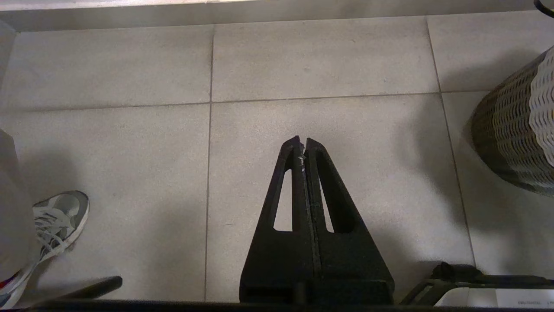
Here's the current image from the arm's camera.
How much extra depth does pixel [471, 196] have over the basket @ [515, 138]?
=> That's about 5.3 in.
Compute the depth of pixel [410, 278] in camera coordinates.
=> Maybe 24.3 in.
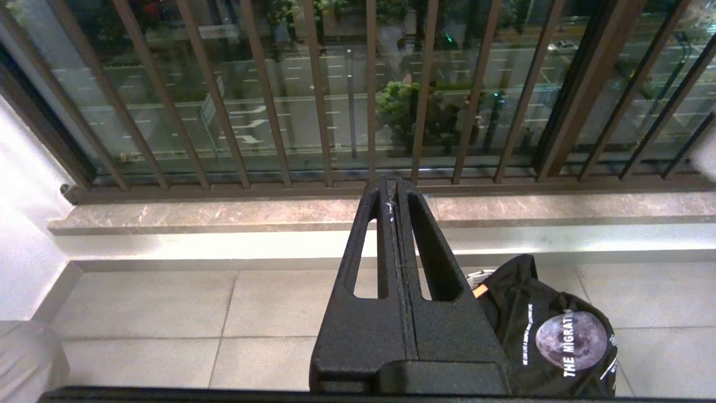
How much extra depth does pixel [245, 164] have over the black garment @ [554, 329]?
=> That's about 11.9 in.
Compute the depth of pixel [463, 49] in camera coordinates.
=> Maybe 32.5 in.
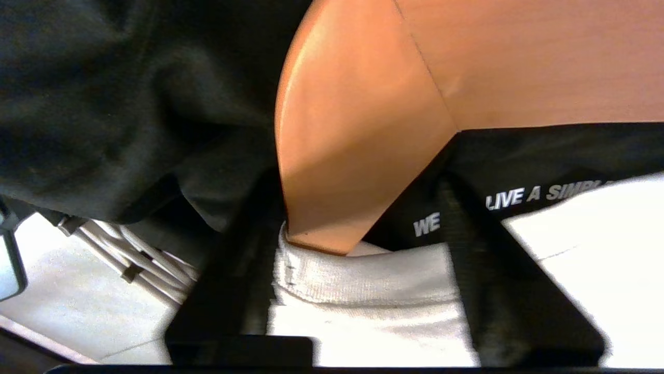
Compute the depth of pixel [145, 264] in camera coordinates.
=> Maybe 6.1 in.
